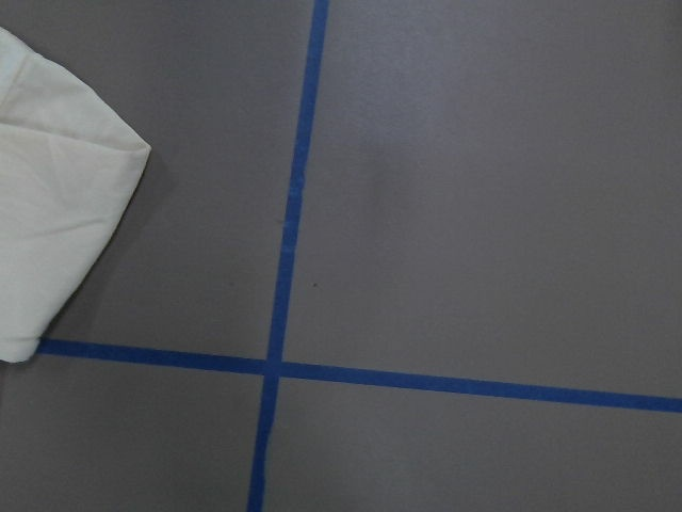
Query: Where along the depth axis is the point at <541, 333>, counting from the camera?
Result: Approx. 33.6 cm.
Query: Where along the depth axis is the point at <79, 287>, counting from the camera?
Result: Approx. 31.2 cm.
Query: Where along the depth axis is the point at <95, 444>, counting from the camera?
Result: Approx. 31.1 cm.
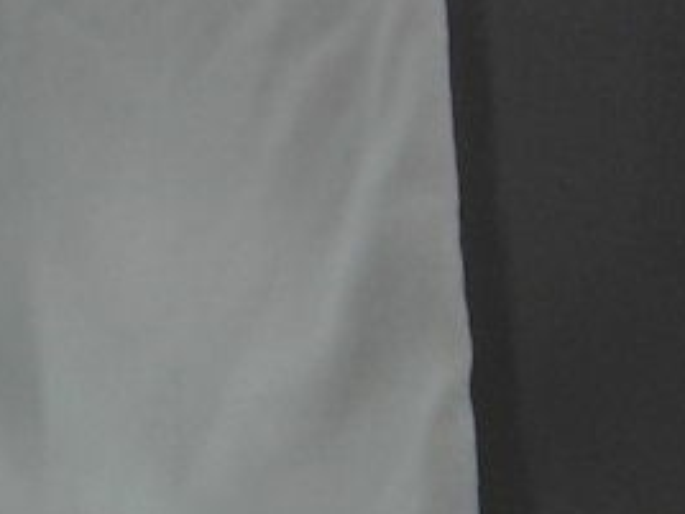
Query: Where along the depth axis is the point at <129, 205>, counting from the camera?
Result: Approx. 17.6 cm.
Query: Where along the depth axis is the point at <330, 338>, counting from the camera?
Result: Approx. 17.6 cm.
Query: Where along the depth axis is the point at <507, 318>, counting from the camera?
Result: Approx. 17.5 cm.
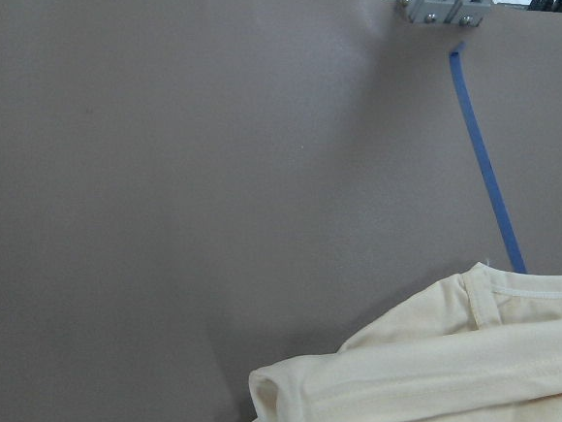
Query: Where along the depth axis is the point at <258, 47>, counting from the camera?
Result: Approx. 34.0 cm.
Query: Where along the depth axis is the point at <179, 328>, counting from the camera?
Result: Approx. 24.9 cm.
Query: Where along the depth axis is the point at <82, 384>, counting from the camera?
Result: Approx. 22.8 cm.
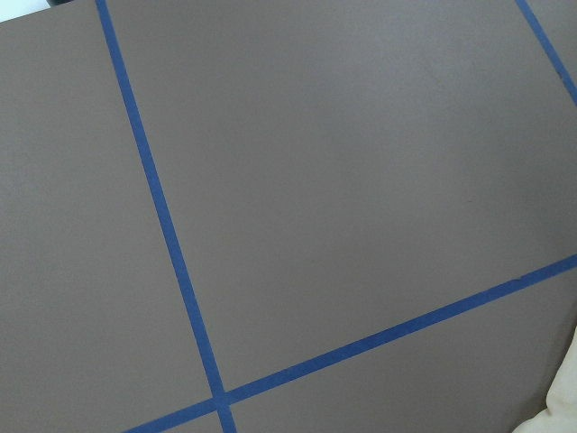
Query: Where along the depth axis is the point at <425, 97>, counting from the camera?
Result: Approx. 39.8 cm.
Query: Where along the depth axis is the point at <142, 155>, counting from the camera?
Result: Approx. 37.8 cm.
Query: Where along the depth axis is the point at <275, 129>, counting from the camera?
Result: Approx. 38.6 cm.
